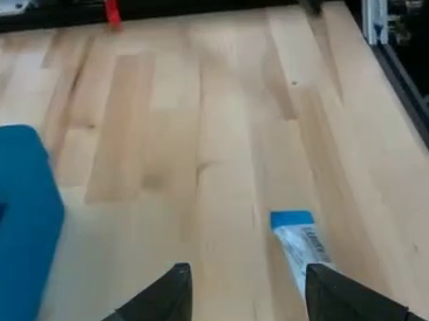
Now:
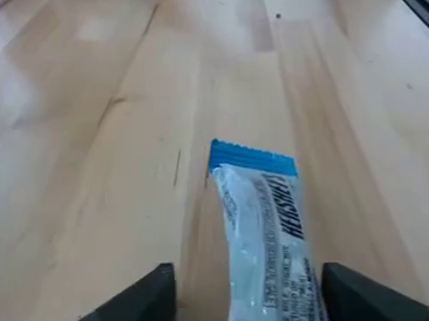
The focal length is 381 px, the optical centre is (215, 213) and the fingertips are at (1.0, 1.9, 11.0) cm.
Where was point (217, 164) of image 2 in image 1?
[278, 225]
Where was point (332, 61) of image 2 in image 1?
[334, 127]
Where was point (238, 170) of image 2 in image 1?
[291, 229]
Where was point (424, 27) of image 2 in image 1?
[391, 88]
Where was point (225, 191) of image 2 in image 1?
[292, 245]
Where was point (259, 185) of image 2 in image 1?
[304, 237]
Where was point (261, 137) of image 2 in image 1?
[297, 195]
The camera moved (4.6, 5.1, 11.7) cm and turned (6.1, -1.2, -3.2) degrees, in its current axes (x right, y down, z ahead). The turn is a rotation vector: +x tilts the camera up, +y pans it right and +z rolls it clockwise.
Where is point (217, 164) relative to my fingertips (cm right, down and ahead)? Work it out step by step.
Match in image 1: (278, 225)
Lens distortion: small
Corrected for the turn = (278, 225) rotated by (-6.1, 1.2, 3.2) degrees = (285, 270)
Disparity in y = 270 - 164 = 106 px
Pixels from centre = 270 - 213 = 57 px
Depth = (focal length · move down - pixels from centre · move ahead) / disparity = (381 · 5.1 - 57 · 11.7) / 106 = (1943.1 - 666.9) / 106 = 1276.2 / 106 = 12.0 cm
Right of the camera = (x - centre x) · depth / focal length = (217 - 215) · 12.0 / 381 = 0.1 cm
Down from the camera = (y - centre y) · depth / focal length = (164 - 213) · 12.0 / 381 = -1.5 cm
From the fingertips = (right, down, depth) - fingertips = (0.1, -1.5, 12.0) - (1.0, 1.9, 11.0) = (-0.9, -3.4, 1.0) cm
Would the fingertips close on that exact spot? no
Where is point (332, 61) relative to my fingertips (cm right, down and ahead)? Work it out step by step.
Match in image 1: (334, 127)
Lens distortion: small
Corrected for the turn = (334, 127) rotated by (-6.1, 1.2, 3.2) degrees = (344, 175)
Disparity in y = 175 - 61 = 114 px
Pixels from centre = 175 - 213 = -38 px
Depth = (focal length · move down - pixels from centre · move ahead) / disparity = (381 · 5.1 - (-38) · 11.7) / 114 = (1943.1 - (-444.6)) / 114 = 2387.7 / 114 = 20.9 cm
Right of the camera = (x - centre x) · depth / focal length = (332 - 215) · 20.9 / 381 = 6.4 cm
Down from the camera = (y - centre y) · depth / focal length = (61 - 213) · 20.9 / 381 = -8.3 cm
From the fingertips = (right, down, depth) - fingertips = (6.4, -8.3, 20.9) - (1.0, 1.9, 11.0) = (5.4, -10.2, 9.9) cm
Would the fingertips close on that exact spot? no
